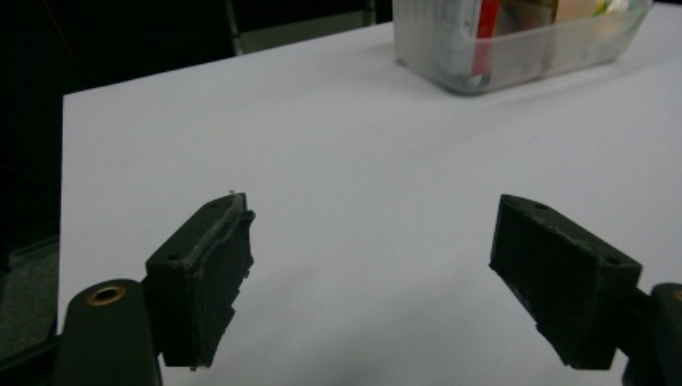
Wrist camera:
Input: Quick one: the bin near [515, 55] nearer the lens than the point at [367, 242]? Write 1 for yes and 0 for no.
Output: 0
Input: So how far away from us is the point at [169, 44] in this picture in inches?
Output: 52.8
Input: From where this photo was taken, how far away is the point at [523, 229] in inches?
Output: 3.4
Input: how far is the bin near [515, 55] from the point at [367, 242] in real life
Measure in inches.
Output: 8.8
Input: Tell me which of the point at [544, 200] and the point at [373, 372] is more distant from the lens.
Output: point at [544, 200]
Input: I'm wondering how far the point at [169, 44] is from the point at [544, 200]. Measure in inches.
Output: 58.9
Input: Is it the point at [476, 176] or the point at [317, 98] that's farther from the camera?
Output: point at [317, 98]
